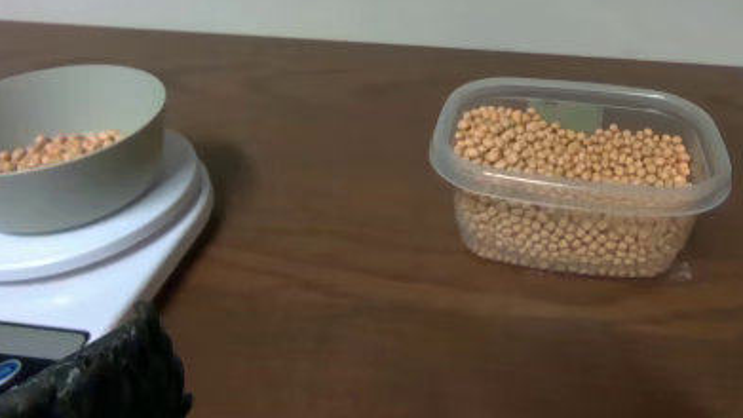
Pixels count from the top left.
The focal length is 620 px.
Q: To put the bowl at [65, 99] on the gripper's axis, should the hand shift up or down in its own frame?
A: down
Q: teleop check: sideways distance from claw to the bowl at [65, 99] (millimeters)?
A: left: 248
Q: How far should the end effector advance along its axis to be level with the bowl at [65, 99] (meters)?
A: 0.280
